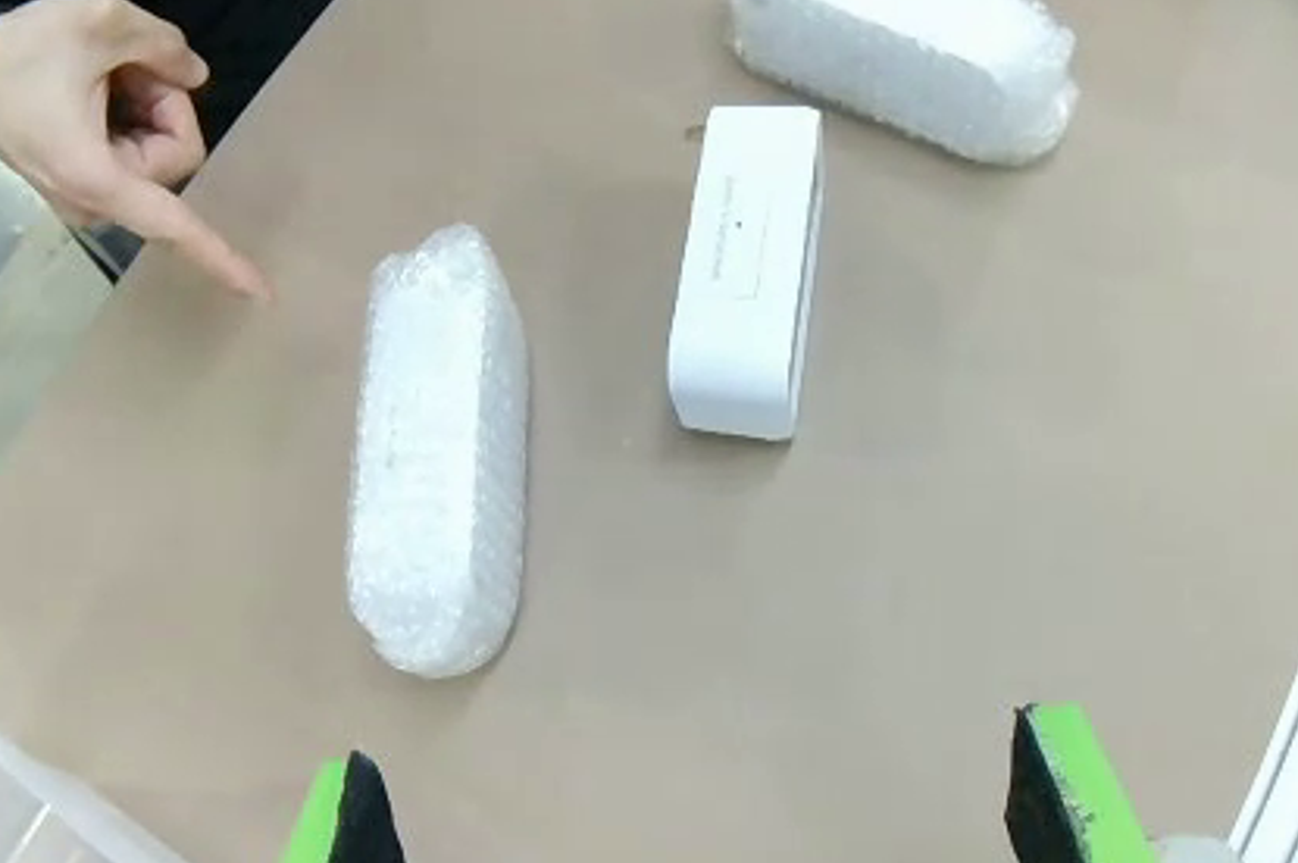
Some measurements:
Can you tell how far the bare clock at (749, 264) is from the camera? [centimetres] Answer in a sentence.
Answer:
From the lens, the bare clock at (749, 264) is about 43.7 cm away.
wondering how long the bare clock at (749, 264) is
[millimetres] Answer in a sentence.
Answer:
The actual length of the bare clock at (749, 264) is close to 139 mm.
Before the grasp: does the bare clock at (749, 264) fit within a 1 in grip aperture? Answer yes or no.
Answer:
no
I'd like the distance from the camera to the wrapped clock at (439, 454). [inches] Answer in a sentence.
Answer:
From the lens, the wrapped clock at (439, 454) is about 16.4 in away.
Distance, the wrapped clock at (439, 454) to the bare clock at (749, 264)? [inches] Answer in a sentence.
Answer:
Measured in 3D, the distance from the wrapped clock at (439, 454) to the bare clock at (749, 264) is 5.5 in.
